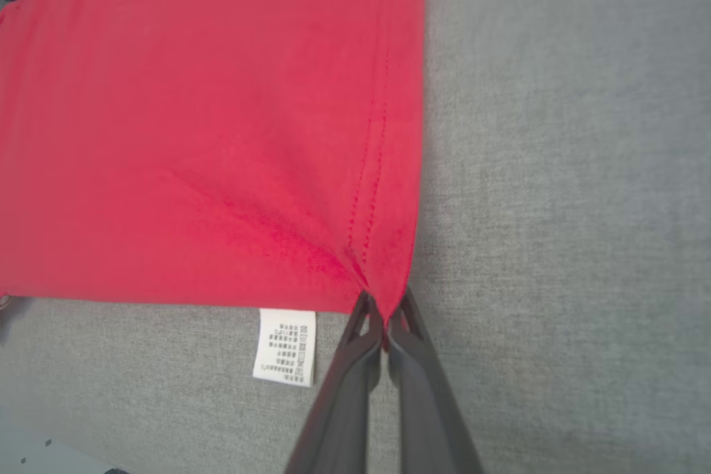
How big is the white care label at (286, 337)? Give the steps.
Actual size ≈ 2.6 cm
Edge pixels: (282, 382), (290, 310)
Apparent size = √((290 - 282)² + (382 - 310)²) = 72 px
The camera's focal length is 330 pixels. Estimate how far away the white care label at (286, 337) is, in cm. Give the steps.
Depth = focal length × actual size / apparent size = 330 × 2.6 / 72 = 11.9 cm
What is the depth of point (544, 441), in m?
0.09
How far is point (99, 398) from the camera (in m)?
0.17
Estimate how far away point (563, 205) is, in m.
0.09
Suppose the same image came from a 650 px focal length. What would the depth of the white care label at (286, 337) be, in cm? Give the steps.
Depth = focal length × actual size / apparent size = 650 × 2.6 / 72 = 23.5 cm
